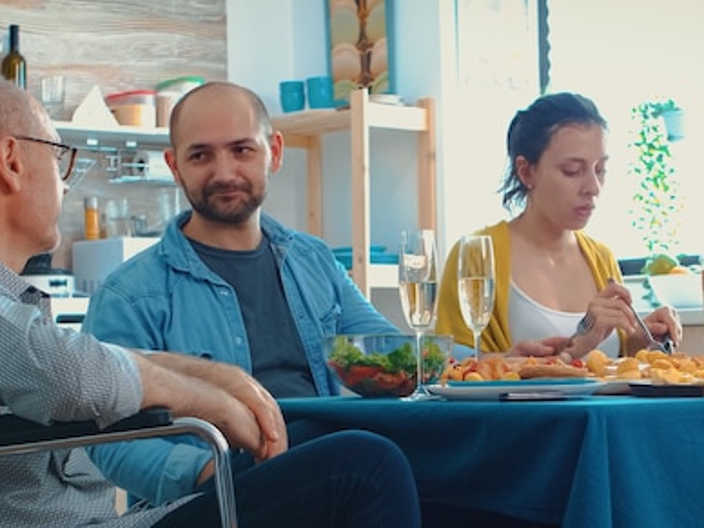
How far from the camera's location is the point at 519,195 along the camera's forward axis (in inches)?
136

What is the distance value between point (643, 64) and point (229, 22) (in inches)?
62.3

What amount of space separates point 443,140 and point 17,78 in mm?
1405

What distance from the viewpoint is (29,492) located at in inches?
74.6

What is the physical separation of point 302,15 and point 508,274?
288 cm

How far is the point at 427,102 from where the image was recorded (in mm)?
5373

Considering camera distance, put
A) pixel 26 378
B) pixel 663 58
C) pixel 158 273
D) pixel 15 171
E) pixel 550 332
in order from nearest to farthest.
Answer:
pixel 26 378
pixel 15 171
pixel 158 273
pixel 550 332
pixel 663 58

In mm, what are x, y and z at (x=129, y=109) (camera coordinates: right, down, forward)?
(-736, -511, 5354)

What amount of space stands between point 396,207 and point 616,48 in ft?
3.06

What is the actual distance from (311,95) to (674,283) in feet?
5.63

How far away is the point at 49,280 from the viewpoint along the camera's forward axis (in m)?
5.04

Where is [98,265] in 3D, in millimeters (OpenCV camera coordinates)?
(-831, 6, 5303)

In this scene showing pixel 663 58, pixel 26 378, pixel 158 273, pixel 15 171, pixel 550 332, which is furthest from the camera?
pixel 663 58

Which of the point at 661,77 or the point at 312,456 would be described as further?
the point at 661,77

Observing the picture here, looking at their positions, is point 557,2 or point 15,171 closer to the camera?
point 15,171

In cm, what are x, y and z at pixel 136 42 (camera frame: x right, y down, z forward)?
(-76, -78, 568)

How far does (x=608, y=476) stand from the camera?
171cm

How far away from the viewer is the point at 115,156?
558cm

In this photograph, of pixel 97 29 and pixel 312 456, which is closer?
pixel 312 456

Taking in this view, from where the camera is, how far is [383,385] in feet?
7.20

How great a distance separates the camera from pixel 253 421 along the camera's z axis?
6.35 feet

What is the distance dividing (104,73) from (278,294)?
2.94 meters

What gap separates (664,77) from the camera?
508cm
